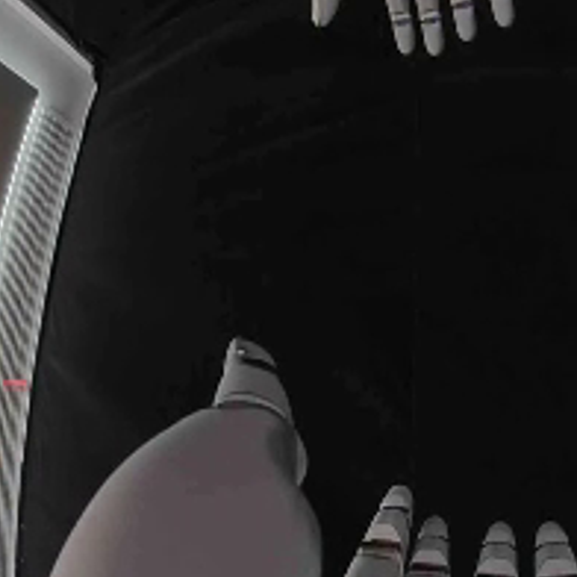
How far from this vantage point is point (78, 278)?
1.187 meters

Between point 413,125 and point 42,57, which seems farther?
point 42,57

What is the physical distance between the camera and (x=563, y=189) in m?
0.609

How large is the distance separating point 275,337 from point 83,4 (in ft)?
4.283

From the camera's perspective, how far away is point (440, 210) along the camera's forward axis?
702mm

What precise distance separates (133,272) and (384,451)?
2.482ft

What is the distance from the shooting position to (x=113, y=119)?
135.5 cm

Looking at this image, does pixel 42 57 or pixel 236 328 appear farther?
pixel 42 57

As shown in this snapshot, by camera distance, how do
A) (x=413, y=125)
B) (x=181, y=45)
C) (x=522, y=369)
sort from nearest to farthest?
1. (x=522, y=369)
2. (x=413, y=125)
3. (x=181, y=45)

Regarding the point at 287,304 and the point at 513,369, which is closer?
the point at 513,369

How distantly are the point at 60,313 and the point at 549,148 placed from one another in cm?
134.5

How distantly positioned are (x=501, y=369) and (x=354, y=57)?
2.149ft

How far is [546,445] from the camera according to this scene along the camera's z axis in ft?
1.642

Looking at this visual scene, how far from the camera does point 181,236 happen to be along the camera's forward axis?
99.4 cm

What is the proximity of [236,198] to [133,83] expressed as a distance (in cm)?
73.6

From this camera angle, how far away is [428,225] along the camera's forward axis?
0.702 metres

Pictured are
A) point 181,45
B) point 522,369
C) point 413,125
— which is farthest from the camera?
point 181,45

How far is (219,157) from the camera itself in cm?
100.8

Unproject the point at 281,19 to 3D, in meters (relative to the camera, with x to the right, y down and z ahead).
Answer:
(-0.027, -0.606, 1.066)

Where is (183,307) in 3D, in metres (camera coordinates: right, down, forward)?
(-0.241, 0.031, 0.922)

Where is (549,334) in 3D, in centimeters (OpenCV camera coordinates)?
(40.5, 4.2, 54.9)

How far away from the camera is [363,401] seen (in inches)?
25.87

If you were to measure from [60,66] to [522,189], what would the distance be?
1571 mm
